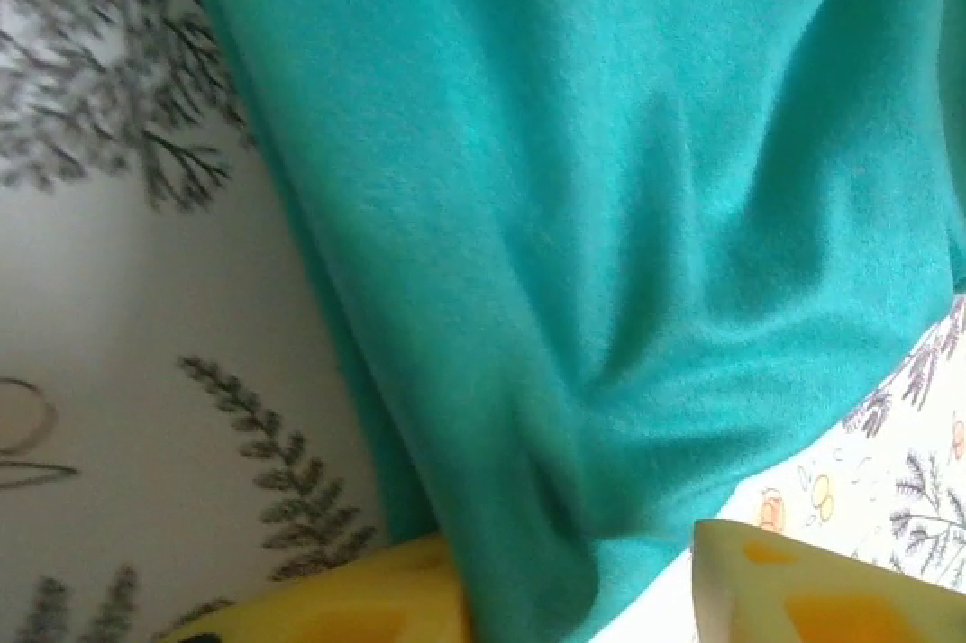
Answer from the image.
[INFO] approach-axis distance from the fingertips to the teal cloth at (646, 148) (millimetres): 25
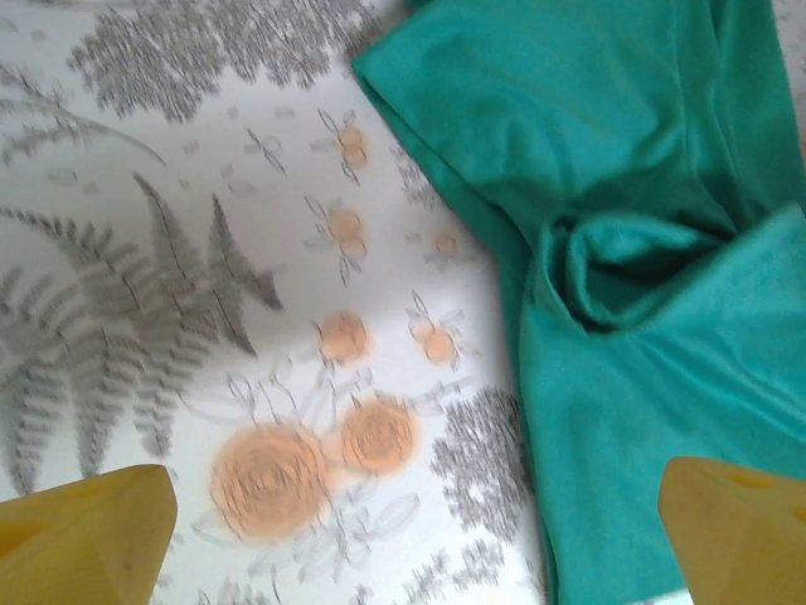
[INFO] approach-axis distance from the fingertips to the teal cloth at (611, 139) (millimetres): 160
